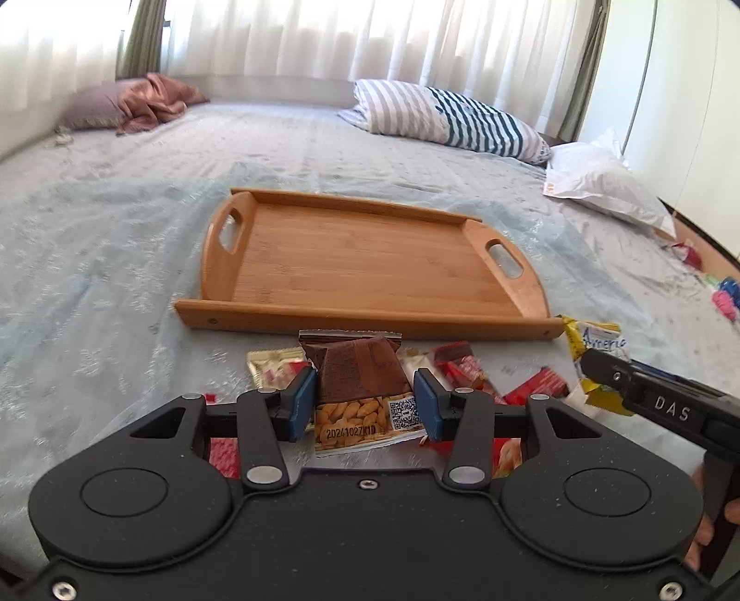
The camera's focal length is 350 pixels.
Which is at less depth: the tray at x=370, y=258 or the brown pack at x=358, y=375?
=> The brown pack, by the look of it.
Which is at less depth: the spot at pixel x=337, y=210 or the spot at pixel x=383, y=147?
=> The spot at pixel x=337, y=210, by the look of it.
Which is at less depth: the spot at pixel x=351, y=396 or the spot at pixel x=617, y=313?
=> The spot at pixel x=351, y=396, by the look of it.
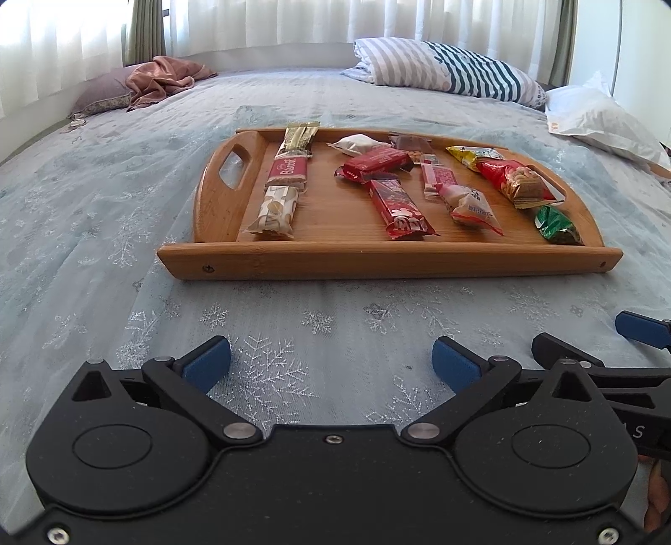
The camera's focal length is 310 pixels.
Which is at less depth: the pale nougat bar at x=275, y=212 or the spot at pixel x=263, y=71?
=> The pale nougat bar at x=275, y=212, by the look of it.
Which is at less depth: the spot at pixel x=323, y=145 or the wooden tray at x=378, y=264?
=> The wooden tray at x=378, y=264, by the look of it.
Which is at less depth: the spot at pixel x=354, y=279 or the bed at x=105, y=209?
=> The spot at pixel x=354, y=279, by the look of it.
